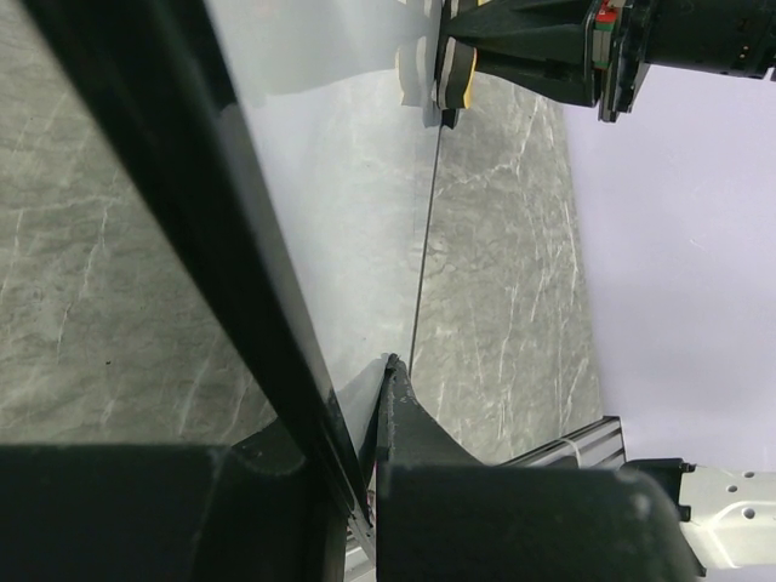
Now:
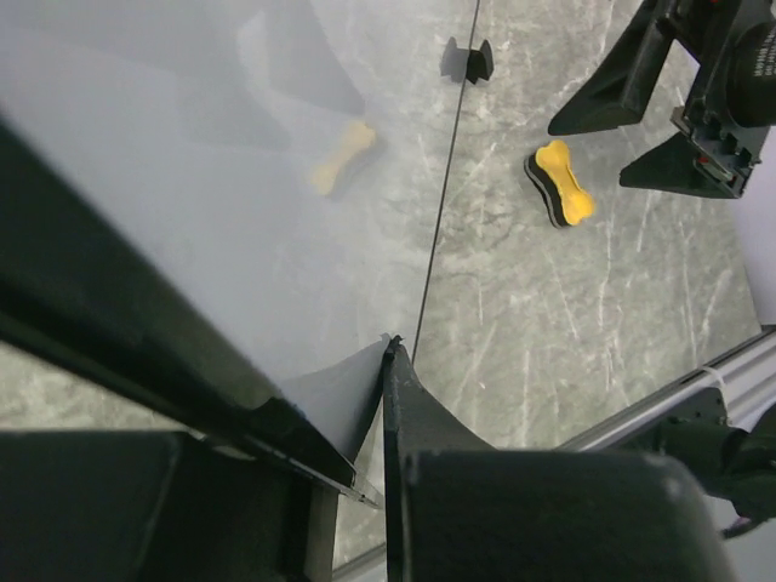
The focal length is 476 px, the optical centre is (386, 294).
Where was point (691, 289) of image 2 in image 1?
[562, 366]
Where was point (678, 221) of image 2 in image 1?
[558, 306]
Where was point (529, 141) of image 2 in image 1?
[467, 198]
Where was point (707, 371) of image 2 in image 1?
[567, 442]
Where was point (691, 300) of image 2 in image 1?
[562, 376]
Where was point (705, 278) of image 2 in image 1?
[571, 360]
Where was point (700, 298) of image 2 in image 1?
[567, 376]
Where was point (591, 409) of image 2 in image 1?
[485, 453]
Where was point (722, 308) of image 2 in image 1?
[580, 390]
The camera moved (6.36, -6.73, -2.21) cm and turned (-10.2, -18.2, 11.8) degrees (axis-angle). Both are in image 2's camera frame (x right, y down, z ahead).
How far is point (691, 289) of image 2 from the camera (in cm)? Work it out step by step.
Same point in image 1: (562, 366)
Lens distortion: small
Corrected for the turn = (562, 366) rotated by (10.2, 18.2, -11.8) degrees = (767, 224)
Parallax in x = 767 - 691 = 76 px
Pixels from centre = 767 - 386 = 381 px
Depth = (focal length * move right - pixels from centre * move ahead) / parallax = (476 * 6.36 - 381 * (-2.21)) / 76 = (3027.36 - (-842.01)) / 76 = 3869.37 / 76 = 50.9 cm
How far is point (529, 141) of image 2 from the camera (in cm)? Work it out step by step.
Same point in image 1: (467, 198)
Lens distortion: small
Corrected for the turn = (467, 198) rotated by (10.2, 18.2, -11.8) degrees = (611, 54)
Parallax in y = 54 - 141 = -87 px
Pixels from centre = 54 - 294 = -240 px
Depth = (focal length * move down - pixels from centre * move ahead) / parallax = (476 * (-6.73) - (-240) * (-2.21)) / (-87) = (-3203.48 - 530.4) / (-87) = -3733.88 / (-87) = 42.9 cm
